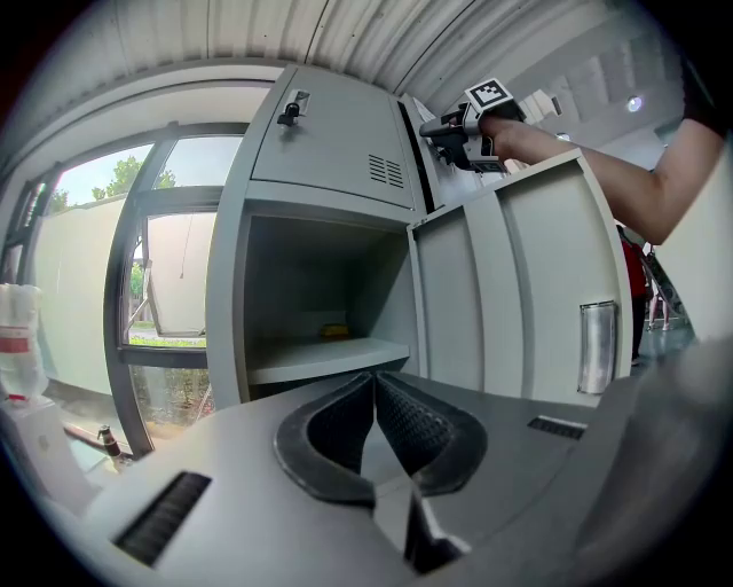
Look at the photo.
So how far away from us is the spot at pixel (276, 208) in this picture (inches)?
Answer: 7.7 inches
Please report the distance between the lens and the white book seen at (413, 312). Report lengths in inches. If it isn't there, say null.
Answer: null
When you look at this picture and think about how far things are from the camera, which would you say is nearer, the spot at pixel (392, 342) or the spot at pixel (222, 404)?
Answer: the spot at pixel (222, 404)
Could you figure out which of the spot at pixel (221, 364) and the shelf seen at (325, 359) is farther away? If it isn't there, say null.
Answer: the shelf seen at (325, 359)
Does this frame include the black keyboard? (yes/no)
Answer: no
